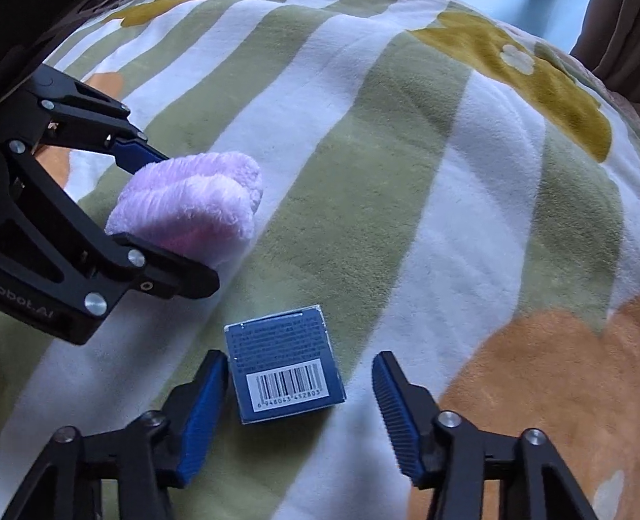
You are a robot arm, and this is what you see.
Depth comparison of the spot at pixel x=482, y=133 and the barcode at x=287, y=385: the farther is the spot at pixel x=482, y=133.
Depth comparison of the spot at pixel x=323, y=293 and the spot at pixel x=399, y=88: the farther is the spot at pixel x=399, y=88.
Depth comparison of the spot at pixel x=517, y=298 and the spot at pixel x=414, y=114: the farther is the spot at pixel x=414, y=114.
